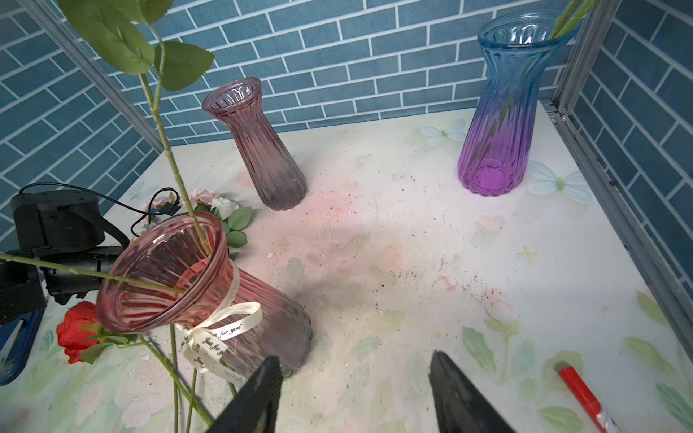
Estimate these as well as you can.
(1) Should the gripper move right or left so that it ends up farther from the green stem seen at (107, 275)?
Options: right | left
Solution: right
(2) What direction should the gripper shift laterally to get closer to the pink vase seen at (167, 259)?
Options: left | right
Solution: left
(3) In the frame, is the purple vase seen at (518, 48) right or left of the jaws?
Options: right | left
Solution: right
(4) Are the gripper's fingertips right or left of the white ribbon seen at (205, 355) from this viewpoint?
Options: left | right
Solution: right
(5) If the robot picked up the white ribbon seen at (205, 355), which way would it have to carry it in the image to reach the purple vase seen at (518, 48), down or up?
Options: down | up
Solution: up
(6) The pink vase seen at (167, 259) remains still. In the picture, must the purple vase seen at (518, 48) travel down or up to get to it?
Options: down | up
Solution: down
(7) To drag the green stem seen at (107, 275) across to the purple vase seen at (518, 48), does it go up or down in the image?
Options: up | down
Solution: up
